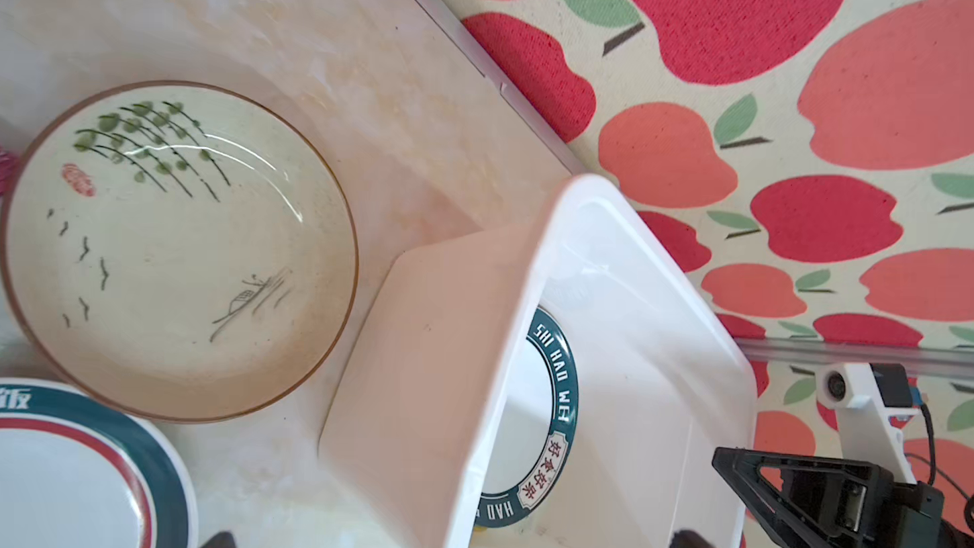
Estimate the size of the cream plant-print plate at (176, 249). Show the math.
True size ≈ 17.2 cm
Edge pixels: (121, 407), (239, 96)
Size in the image = √((239 - 121)² + (407 - 96)²) = 333 px
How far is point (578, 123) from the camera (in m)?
0.518
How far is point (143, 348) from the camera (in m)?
0.254
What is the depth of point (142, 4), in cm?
25.9
